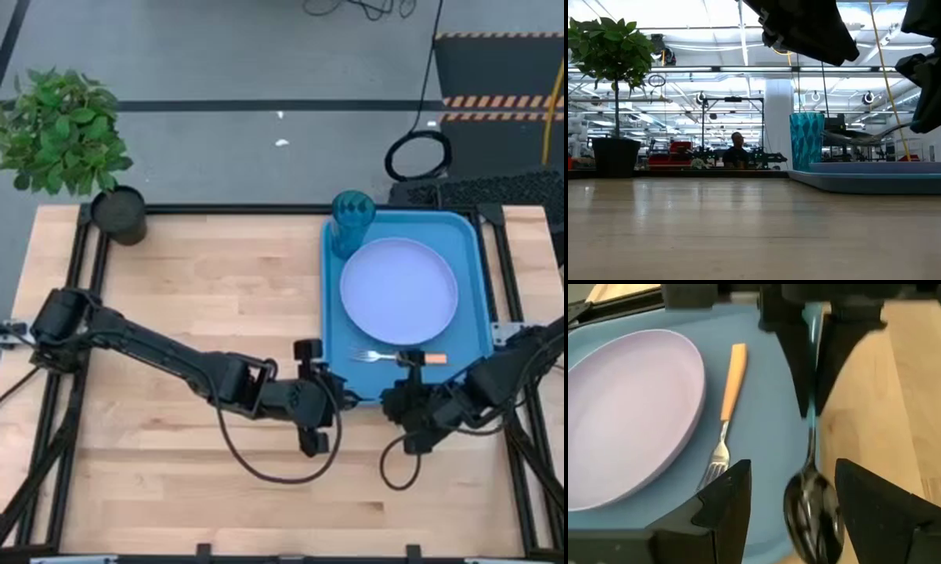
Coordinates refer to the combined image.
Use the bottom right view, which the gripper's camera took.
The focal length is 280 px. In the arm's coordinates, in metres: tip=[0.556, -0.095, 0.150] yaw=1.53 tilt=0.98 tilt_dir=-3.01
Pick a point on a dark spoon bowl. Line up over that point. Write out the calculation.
Dark spoon bowl: at (813, 515)
Where the gripper would land: (810, 513)
Offset right in the picture ~ 0.001 m
Offset up in the picture ~ -0.001 m
Picture right, in the arm's axes = (cos(yaw), sin(yaw)) = (cos(1.53), sin(1.53)) = (0.041, 0.999)
Picture up, in the arm's axes = (-sin(yaw), cos(yaw)) = (-0.999, 0.041)
Move = offset right * picture right + offset up * picture up = 0.001 * (0.041, 0.999) + (-0.001) * (-0.999, 0.041) = (0.001, 0.001) m
Target = tip + move = (0.556, -0.095) + (0.001, 0.001) = (0.557, -0.094) m
Distance to move = sqrt(0.001**2 + 0.001**2) = 0.001 m
Lined up before the move (within 0.02 m)? 0.001 < 0.02, so yes
